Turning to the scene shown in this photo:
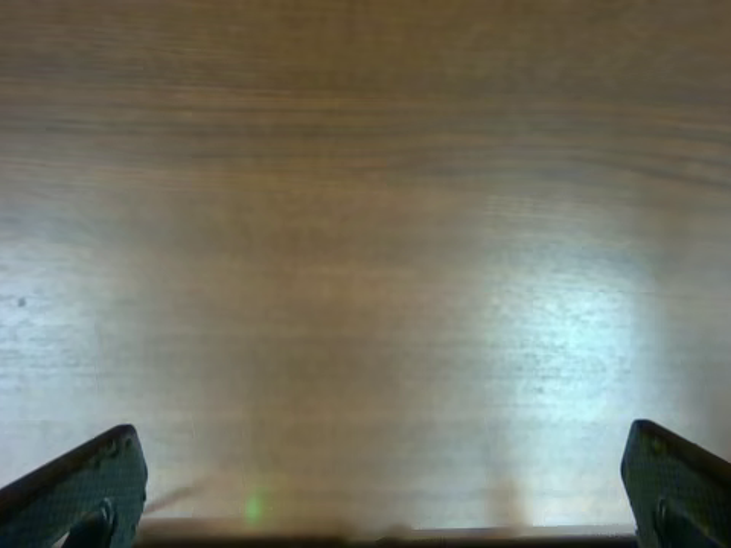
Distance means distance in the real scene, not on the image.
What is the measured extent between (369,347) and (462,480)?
145 mm

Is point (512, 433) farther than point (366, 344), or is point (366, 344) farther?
point (512, 433)

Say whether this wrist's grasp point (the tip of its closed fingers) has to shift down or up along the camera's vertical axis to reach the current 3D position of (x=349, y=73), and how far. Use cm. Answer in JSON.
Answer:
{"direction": "up", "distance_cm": 12.3}

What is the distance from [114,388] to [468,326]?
0.706 feet

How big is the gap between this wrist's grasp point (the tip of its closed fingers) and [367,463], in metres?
0.272

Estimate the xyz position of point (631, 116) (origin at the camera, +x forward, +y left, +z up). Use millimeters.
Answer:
(235, -130, 77)

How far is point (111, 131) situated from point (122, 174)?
0.020 metres

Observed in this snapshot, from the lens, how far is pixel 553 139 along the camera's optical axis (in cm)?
23.9

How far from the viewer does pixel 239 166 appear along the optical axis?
9.42 inches

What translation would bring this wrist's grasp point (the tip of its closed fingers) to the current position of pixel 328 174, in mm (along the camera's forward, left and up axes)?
(148, 21, 83)

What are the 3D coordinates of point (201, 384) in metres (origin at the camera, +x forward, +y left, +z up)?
(0.304, 0.099, -0.067)

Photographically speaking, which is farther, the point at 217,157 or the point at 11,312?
the point at 11,312

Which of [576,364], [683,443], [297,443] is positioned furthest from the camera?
[297,443]

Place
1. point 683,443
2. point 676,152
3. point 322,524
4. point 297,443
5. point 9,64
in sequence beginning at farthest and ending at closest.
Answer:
point 322,524 > point 297,443 > point 676,152 > point 9,64 > point 683,443

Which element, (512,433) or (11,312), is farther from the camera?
(512,433)

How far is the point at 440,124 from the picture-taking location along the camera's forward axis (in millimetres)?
233

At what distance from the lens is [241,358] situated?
0.296 metres

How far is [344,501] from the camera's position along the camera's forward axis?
1.205 ft

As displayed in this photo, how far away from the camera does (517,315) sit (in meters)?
0.291

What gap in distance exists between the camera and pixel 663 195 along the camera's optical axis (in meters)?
0.256

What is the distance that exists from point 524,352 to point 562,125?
0.459ft

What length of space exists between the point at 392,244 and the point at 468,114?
76mm

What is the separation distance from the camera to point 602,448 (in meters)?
0.354

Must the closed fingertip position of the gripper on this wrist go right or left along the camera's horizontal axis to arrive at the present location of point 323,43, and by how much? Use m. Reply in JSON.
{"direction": "left", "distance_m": 0.021}

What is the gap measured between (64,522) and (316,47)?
0.196 metres

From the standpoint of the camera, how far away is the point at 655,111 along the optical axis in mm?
234

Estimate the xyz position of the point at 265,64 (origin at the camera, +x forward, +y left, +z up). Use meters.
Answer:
(0.218, 0.043, 0.091)
